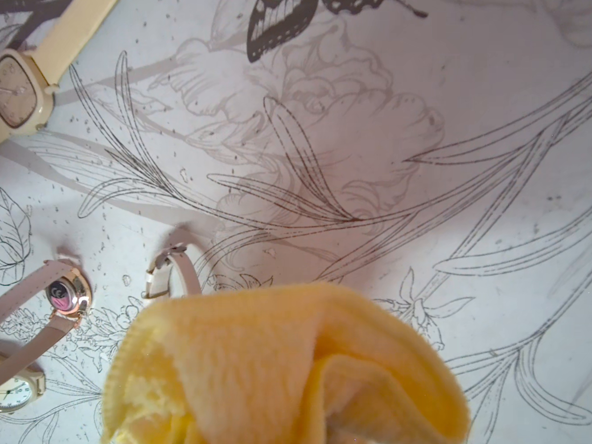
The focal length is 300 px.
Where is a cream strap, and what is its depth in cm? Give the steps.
Pixel: (80, 9)
Edge pixels: (64, 11), (93, 34)
Span in the image = √((93 - 64)² + (34 - 11)²) = 37 px
Physical span ≈ 1.7 cm
Distance = focal length · physical span / span in the image = 300 · 1.7 / 37 = 13.8 cm
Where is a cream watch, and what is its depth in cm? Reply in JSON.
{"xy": [66, 287], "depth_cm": 17.6}
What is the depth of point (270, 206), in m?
0.141
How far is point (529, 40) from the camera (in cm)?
10.3
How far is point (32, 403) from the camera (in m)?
0.228
